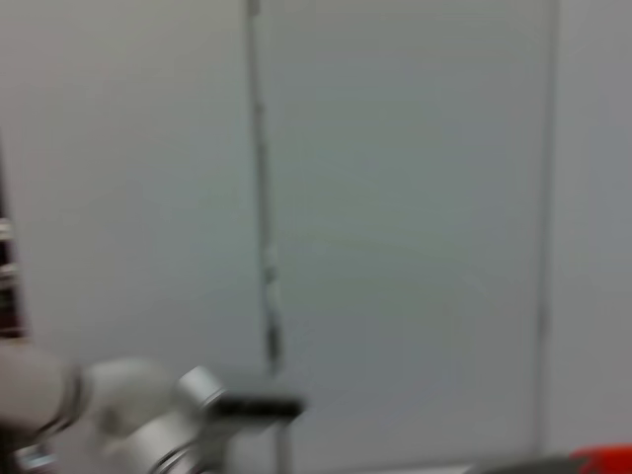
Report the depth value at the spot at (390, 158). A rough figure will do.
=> About 71 centimeters.
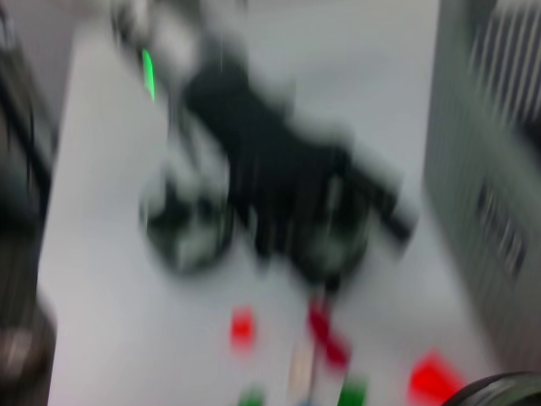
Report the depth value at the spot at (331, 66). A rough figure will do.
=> About 65 centimeters.
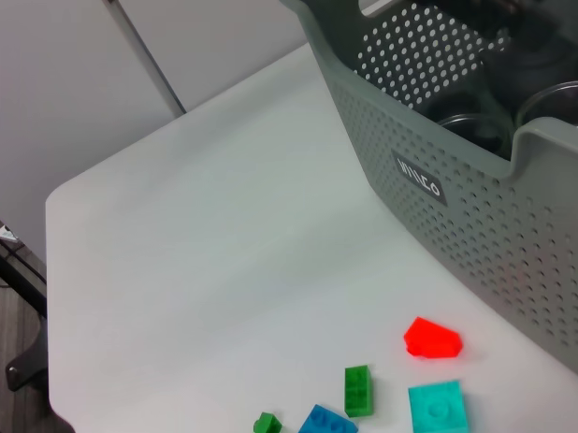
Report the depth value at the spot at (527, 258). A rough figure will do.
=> About 29 centimeters.
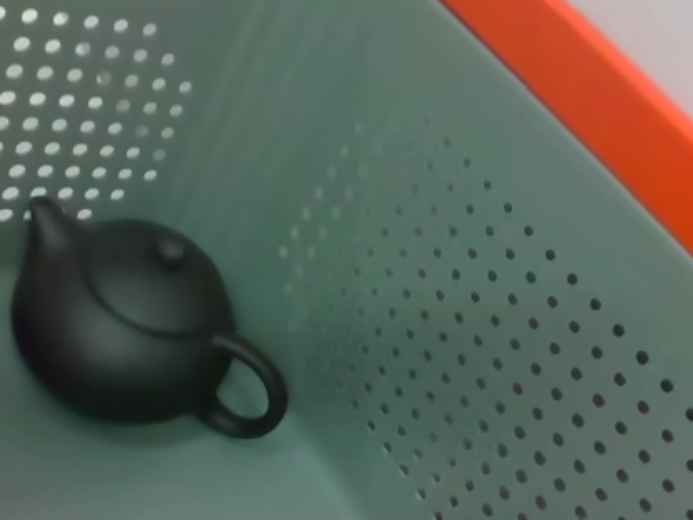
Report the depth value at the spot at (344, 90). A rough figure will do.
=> About 36 centimeters.
